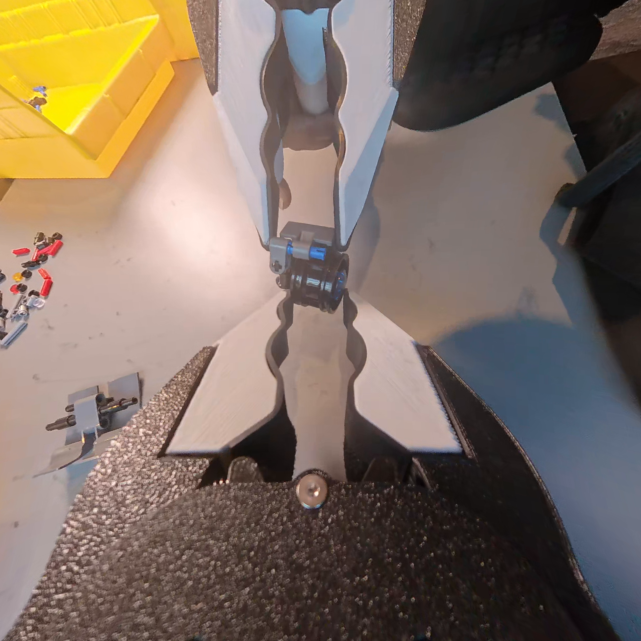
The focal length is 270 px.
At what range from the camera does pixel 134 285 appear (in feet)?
0.747

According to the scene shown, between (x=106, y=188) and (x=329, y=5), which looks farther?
(x=106, y=188)

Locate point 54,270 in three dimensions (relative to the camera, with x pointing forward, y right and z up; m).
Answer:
(0.254, -0.252, 0.047)

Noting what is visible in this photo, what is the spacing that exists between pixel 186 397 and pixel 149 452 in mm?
16

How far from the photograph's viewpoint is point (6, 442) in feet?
0.632

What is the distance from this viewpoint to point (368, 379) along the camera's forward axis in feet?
0.269

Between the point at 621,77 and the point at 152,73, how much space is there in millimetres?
446

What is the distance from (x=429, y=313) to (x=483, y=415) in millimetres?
106

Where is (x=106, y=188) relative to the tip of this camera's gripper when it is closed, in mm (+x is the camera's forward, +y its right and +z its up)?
(137, -230, 128)

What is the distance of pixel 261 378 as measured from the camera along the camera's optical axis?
82 millimetres

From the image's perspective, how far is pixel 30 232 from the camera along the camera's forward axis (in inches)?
11.22

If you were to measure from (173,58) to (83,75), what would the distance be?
0.139 metres

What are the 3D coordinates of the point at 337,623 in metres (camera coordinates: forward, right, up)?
(0.038, 0.002, -0.043)

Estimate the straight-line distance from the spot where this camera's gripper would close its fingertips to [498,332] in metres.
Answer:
0.106

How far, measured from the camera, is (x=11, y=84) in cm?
39.5

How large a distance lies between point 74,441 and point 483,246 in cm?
30.3

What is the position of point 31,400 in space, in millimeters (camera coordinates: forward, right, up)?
(202, -217, -60)

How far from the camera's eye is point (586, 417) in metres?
0.134

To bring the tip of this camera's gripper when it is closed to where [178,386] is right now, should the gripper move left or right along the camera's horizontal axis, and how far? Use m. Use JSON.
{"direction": "left", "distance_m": 0.042}

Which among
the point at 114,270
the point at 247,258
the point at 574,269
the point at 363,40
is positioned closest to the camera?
the point at 363,40

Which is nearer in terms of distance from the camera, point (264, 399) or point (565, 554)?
point (565, 554)

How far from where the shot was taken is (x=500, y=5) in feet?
0.667

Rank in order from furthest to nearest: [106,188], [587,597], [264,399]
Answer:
[106,188]
[264,399]
[587,597]

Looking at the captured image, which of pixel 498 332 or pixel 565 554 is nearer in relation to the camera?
pixel 565 554

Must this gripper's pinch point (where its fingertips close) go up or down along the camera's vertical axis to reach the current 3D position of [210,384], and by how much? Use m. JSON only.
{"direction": "down", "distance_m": 0.033}

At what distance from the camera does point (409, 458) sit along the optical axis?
62 millimetres

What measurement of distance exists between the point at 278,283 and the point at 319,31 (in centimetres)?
12.0
